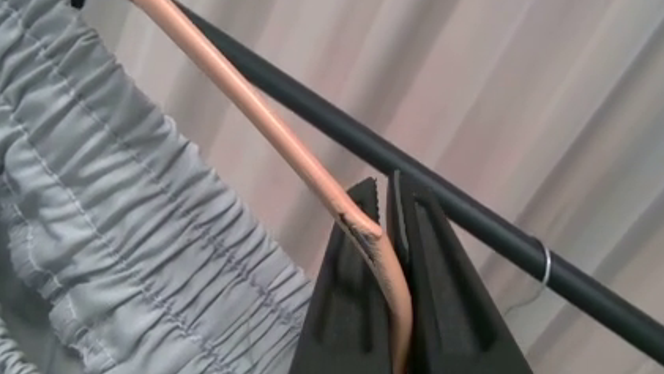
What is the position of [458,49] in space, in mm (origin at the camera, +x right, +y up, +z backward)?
(259, 280, -1061)

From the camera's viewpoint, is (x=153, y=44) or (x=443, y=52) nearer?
(x=443, y=52)

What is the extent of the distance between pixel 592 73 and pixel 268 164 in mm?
736

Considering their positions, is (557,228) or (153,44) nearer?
(557,228)

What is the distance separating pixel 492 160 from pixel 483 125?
0.242 feet

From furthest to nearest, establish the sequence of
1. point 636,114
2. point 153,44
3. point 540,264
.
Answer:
point 153,44, point 636,114, point 540,264

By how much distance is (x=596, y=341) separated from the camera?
3.293ft

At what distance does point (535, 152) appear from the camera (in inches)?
39.87

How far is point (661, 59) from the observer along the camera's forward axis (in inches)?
35.57

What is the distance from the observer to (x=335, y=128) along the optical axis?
44.2cm

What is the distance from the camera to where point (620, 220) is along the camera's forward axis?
96.2 centimetres

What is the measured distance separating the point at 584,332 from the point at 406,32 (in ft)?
2.347

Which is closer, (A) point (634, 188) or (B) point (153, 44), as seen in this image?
(A) point (634, 188)

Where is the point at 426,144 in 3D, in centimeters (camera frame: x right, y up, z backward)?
(20.4, 9.0, -111.2)

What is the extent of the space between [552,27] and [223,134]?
2.677 feet

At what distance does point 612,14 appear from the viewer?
0.929 m

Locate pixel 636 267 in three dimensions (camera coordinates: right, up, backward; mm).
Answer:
(581, -154, -958)

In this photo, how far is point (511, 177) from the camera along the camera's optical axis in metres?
1.039

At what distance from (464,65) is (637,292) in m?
0.558

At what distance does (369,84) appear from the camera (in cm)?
114.1

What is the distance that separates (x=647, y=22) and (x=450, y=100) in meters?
0.373

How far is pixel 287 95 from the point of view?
0.458 metres

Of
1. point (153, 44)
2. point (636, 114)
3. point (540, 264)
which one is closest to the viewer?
point (540, 264)
